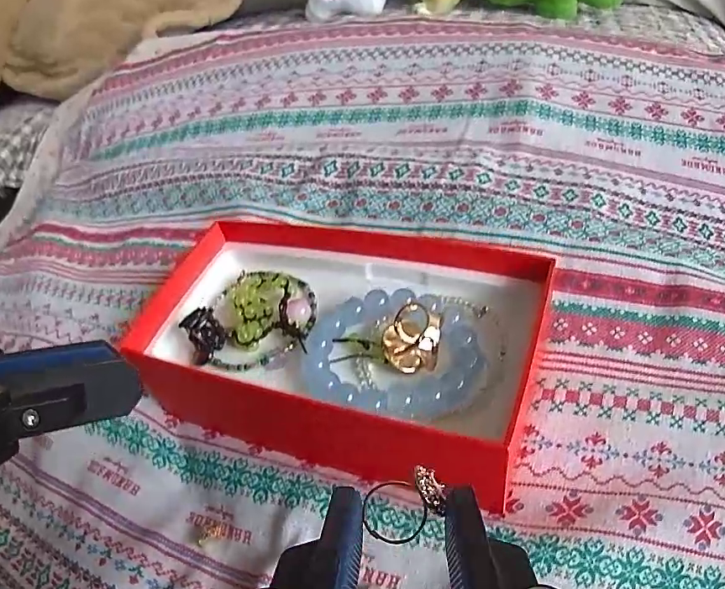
Of the surface at (x=613, y=301) and the surface at (x=165, y=537), the more remote from the camera is the surface at (x=613, y=301).
In camera coordinates, the surface at (x=55, y=311) has a depth of 32.1 cm.
The surface at (x=452, y=155) has a depth from the camera of 34.3 cm.
Of the surface at (x=424, y=18) and the surface at (x=50, y=339), the one nearer the lens is the surface at (x=50, y=339).
From where the picture was taken, the surface at (x=141, y=432) is about 24.6 cm away.
The estimated distance from the surface at (x=424, y=18) to the surface at (x=55, y=311) is 43.0 cm.
